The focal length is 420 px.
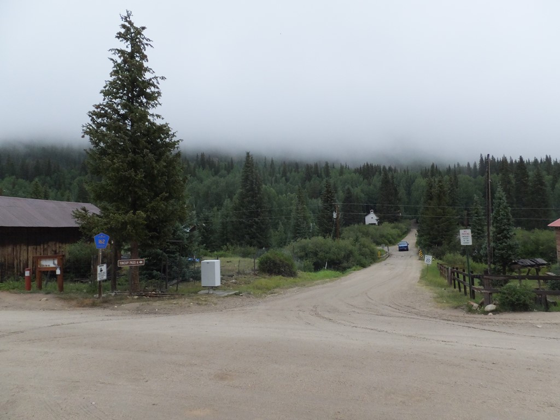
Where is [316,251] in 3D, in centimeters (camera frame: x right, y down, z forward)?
(412, 461, 4728)

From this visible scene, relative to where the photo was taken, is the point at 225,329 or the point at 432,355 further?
the point at 225,329

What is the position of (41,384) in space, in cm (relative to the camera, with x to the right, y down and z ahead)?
(-359, 262, 638)

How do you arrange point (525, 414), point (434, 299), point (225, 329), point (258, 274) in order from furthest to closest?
point (258, 274)
point (434, 299)
point (225, 329)
point (525, 414)

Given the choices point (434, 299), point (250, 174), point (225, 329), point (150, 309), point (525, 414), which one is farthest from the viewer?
point (250, 174)

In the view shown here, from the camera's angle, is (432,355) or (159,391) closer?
(159,391)

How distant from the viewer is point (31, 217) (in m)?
27.9

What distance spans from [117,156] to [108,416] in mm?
14205

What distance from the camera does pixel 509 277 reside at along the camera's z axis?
1386 cm

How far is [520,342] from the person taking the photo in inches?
355

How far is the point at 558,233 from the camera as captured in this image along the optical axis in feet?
131

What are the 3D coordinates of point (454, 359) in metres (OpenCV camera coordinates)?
(3.11, 2.66, 7.53)

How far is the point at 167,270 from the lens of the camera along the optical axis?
19594 mm

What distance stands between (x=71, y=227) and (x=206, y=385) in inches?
1068

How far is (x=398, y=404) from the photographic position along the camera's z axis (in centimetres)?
544

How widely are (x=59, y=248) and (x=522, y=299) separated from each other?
27.5 metres

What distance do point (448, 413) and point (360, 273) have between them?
3712 cm

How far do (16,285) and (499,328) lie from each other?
21364 mm

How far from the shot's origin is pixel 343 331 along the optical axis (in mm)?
10539

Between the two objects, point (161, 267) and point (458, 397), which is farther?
point (161, 267)

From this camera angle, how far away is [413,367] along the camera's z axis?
7.05 metres

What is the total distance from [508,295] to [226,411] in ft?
36.2

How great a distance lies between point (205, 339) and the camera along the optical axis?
9422mm
